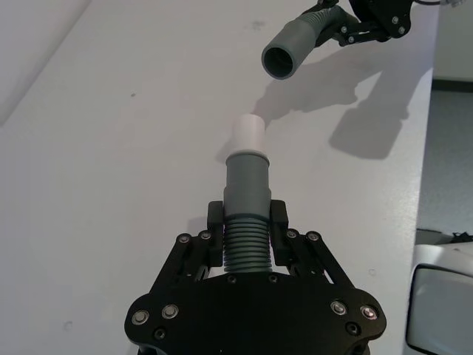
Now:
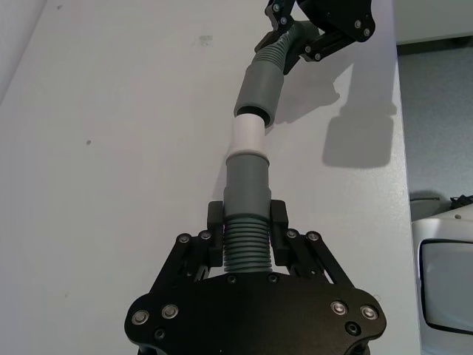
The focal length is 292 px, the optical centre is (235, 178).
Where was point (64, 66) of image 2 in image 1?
[123, 29]
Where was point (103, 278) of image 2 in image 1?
[128, 213]
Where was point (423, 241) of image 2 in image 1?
[418, 265]
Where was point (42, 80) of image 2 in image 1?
[102, 36]
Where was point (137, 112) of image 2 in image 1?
[183, 79]
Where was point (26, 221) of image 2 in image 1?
[68, 153]
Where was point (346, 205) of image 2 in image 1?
[359, 193]
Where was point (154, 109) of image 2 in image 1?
[199, 81]
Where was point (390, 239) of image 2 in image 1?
[394, 228]
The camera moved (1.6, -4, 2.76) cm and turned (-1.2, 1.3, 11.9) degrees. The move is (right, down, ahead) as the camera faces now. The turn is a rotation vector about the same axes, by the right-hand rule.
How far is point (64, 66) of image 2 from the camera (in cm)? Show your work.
In image 1: (123, 29)
Lens distortion: small
Corrected for the turn = (123, 29) rotated by (1.2, -1.3, -11.9) degrees = (85, 47)
Parallax in x = 85 - 64 = 21 px
Pixels from centre = 85 - 235 = -150 px
Depth = (focal length × move right - pixels from centre × move ahead) / parallax = (292 × 1.6 - (-150) × 2.76) / 21 = (467.2 - (-414)) / 21 = 881.2 / 21 = 42.0 cm
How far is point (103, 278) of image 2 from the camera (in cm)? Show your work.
In image 1: (128, 213)
Lens distortion: small
Corrected for the turn = (128, 213) rotated by (1.2, -1.3, -11.9) degrees = (130, 229)
Parallax in y = 229 - 278 = -49 px
Pixels from centre = 229 - 178 = 51 px
Depth = (focal length × move down - pixels from centre × move ahead) / parallax = (292 × (-4) - 51 × 2.76) / (-49) = (-1168 - 140.76) / (-49) = -1308.76 / (-49) = 26.7 cm
